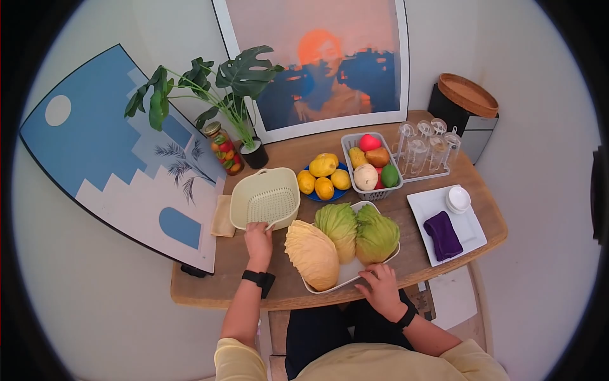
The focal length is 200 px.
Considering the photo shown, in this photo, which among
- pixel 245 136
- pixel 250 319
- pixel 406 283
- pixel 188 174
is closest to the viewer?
pixel 250 319

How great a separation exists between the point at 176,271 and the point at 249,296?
42.6 centimetres

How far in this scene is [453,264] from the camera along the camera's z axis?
442mm

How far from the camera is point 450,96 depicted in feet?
2.073

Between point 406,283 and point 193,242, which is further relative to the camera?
point 193,242

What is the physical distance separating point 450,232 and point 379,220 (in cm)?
28.7

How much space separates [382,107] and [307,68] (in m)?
0.374

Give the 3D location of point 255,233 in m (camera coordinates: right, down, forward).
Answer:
(-0.130, 0.091, 0.451)

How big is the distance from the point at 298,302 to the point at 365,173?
399mm

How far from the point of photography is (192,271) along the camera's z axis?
1.754 feet

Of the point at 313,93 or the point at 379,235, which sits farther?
the point at 313,93

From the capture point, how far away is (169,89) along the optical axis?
0.381 meters

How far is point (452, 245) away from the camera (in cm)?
42.7

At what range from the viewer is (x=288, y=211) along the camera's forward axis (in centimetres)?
55.0

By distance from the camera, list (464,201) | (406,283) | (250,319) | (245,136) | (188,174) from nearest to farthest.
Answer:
(250,319)
(406,283)
(464,201)
(188,174)
(245,136)

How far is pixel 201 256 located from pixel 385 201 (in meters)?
0.626

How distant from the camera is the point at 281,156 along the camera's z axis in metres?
0.832

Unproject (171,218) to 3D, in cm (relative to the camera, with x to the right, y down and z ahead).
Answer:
(-41.1, 6.7, 47.2)

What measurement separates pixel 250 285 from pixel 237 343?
0.139 metres

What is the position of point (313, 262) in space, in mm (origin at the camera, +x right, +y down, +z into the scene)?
(7, 129, 364)

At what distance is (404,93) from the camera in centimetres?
72.4

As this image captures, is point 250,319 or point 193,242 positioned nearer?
point 250,319

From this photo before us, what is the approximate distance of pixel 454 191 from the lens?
19.89 inches
